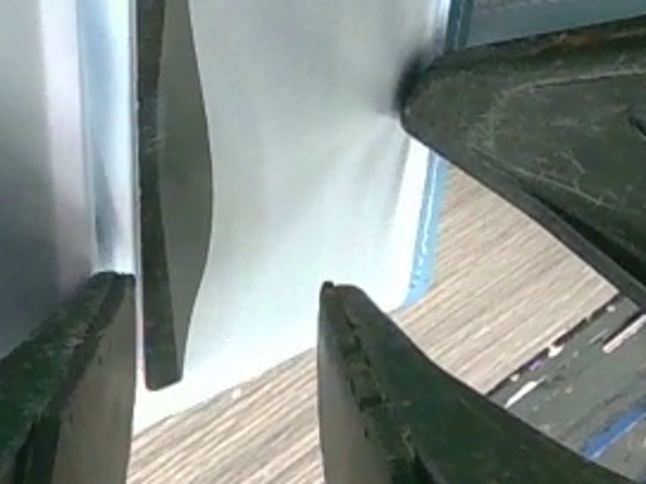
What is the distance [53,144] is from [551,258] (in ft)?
0.50

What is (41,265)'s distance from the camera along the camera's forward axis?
143 millimetres

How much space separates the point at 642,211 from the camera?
0.17 meters

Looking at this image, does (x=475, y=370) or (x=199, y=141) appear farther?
(x=475, y=370)

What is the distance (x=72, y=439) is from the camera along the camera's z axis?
9.3 centimetres

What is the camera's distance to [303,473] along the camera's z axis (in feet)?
0.76

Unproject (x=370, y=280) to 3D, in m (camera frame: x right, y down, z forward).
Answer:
(0.008, 0.007, 0.196)

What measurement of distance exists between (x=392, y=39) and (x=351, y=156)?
2.1cm

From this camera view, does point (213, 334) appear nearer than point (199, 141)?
No

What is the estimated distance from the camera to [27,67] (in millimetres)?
124

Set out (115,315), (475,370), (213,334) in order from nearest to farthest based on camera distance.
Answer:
(115,315) < (213,334) < (475,370)

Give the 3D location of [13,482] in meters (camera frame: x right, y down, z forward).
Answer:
(-0.023, 0.018, 0.077)

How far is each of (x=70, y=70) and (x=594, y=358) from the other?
0.684 feet

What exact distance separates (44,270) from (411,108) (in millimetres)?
66

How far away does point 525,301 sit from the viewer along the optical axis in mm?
255

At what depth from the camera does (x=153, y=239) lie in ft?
0.50

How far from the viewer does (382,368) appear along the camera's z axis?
0.347ft

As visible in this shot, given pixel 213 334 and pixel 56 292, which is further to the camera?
pixel 213 334

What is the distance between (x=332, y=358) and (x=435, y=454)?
0.120ft

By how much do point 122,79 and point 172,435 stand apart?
0.08 metres

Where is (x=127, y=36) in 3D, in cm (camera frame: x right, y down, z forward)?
(-2.6, -2.7, 13.1)

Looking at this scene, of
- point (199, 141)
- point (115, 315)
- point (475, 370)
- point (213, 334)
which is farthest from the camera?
point (475, 370)

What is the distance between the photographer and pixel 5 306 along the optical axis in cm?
14.2
